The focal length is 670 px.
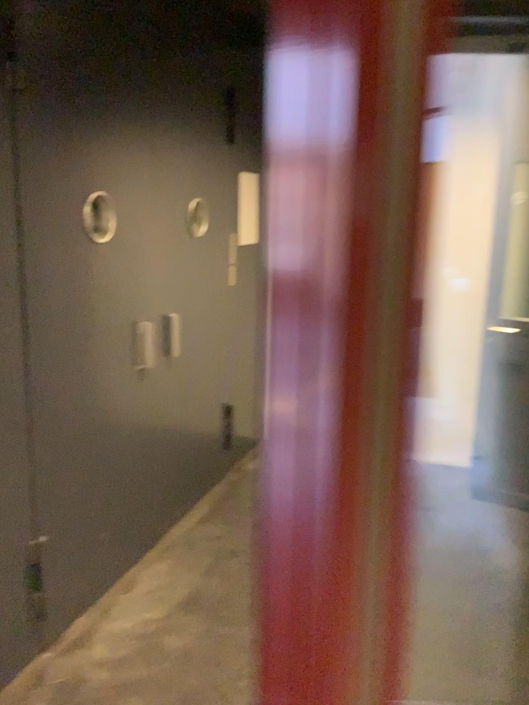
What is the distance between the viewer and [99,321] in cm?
268

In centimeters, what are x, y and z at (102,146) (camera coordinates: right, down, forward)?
(-62, -80, 258)

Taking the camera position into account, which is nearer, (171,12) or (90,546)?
(90,546)

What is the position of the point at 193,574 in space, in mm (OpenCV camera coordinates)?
(-316, 985, 3000)

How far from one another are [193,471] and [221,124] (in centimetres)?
190

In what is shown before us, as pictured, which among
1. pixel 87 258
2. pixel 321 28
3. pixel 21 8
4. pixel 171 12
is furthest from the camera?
pixel 171 12

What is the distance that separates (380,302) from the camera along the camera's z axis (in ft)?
0.97

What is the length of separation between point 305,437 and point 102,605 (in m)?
2.74

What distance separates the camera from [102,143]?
2.58m

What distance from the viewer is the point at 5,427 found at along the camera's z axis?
2.21 metres

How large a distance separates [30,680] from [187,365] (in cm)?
166

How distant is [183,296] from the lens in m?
3.41

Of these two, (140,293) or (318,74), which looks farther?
(140,293)

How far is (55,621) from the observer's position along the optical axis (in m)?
2.55

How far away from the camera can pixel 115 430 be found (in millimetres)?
2879

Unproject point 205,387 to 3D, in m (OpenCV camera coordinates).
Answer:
(-0.33, 0.19, 3.79)

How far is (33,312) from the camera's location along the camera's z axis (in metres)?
2.28

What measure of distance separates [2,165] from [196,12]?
1660 millimetres

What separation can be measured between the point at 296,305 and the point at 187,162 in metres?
3.17

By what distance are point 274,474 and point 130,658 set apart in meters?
2.40

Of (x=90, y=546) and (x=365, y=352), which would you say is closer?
(x=365, y=352)

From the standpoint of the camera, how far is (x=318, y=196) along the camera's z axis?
280 millimetres

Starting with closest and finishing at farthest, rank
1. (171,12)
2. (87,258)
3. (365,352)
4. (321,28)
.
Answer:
(321,28) < (365,352) < (87,258) < (171,12)
